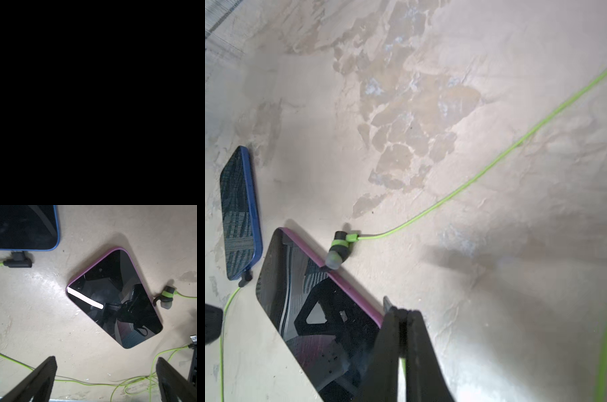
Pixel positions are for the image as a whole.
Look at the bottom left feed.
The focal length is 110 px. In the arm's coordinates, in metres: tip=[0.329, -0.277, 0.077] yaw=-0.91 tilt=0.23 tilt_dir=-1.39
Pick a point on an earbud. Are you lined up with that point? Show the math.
Earbud: at (167, 296)
Spot straight below the gripper: (99, 317)
Offset right in the picture ≈ 0.086 m
Offset up in the picture ≈ 0.023 m
Picture right, in the arm's axes = (cos(yaw), sin(yaw)) = (cos(-0.91), sin(-0.91)) = (0.614, -0.790)
Picture up, in the arm's axes = (-sin(yaw), cos(yaw)) = (0.790, 0.614)
Move = offset right × picture right + offset up × picture up = 0.086 × (0.614, -0.790) + 0.023 × (0.790, 0.614) = (0.071, -0.054) m
Target = tip + move = (0.329, -0.277) + (0.071, -0.054) = (0.400, -0.331) m
Length of the move = √(0.071² + (-0.054)²) = 0.089 m
Lined up (within 0.02 m)? 0.089 ≥ 0.02, so no
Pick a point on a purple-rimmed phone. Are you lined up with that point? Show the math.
Purple-rimmed phone: at (114, 296)
Spot straight below the gripper: (99, 317)
Offset right in the picture ≈ 0.018 m
Offset up in the picture ≈ 0.029 m
Picture right, in the arm's axes = (cos(yaw), sin(yaw)) = (cos(-0.91), sin(-0.91)) = (0.614, -0.790)
Picture up, in the arm's axes = (-sin(yaw), cos(yaw)) = (0.790, 0.614)
Move = offset right × picture right + offset up × picture up = 0.018 × (0.614, -0.790) + 0.029 × (0.790, 0.614) = (0.034, 0.004) m
Target = tip + move = (0.329, -0.277) + (0.034, 0.004) = (0.363, -0.273) m
Length of the move = √(0.034² + 0.004²) = 0.034 m
Lined up (within 0.02 m)? 0.034 ≥ 0.02, so no
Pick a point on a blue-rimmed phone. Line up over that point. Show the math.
Blue-rimmed phone: at (6, 226)
Spot straight below the gripper: (99, 317)
Offset right in the picture ≈ -0.062 m
Offset up in the picture ≈ 0.093 m
Picture right, in the arm's axes = (cos(yaw), sin(yaw)) = (cos(-0.91), sin(-0.91)) = (0.614, -0.790)
Picture up, in the arm's axes = (-sin(yaw), cos(yaw)) = (0.790, 0.614)
Move = offset right × picture right + offset up × picture up = -0.062 × (0.614, -0.790) + 0.093 × (0.790, 0.614) = (0.035, 0.106) m
Target = tip + move = (0.329, -0.277) + (0.035, 0.106) = (0.364, -0.171) m
Length of the move = √(0.035² + 0.106²) = 0.112 m
Lined up already (within 0.02 m)? 0.112 ≥ 0.02, so no
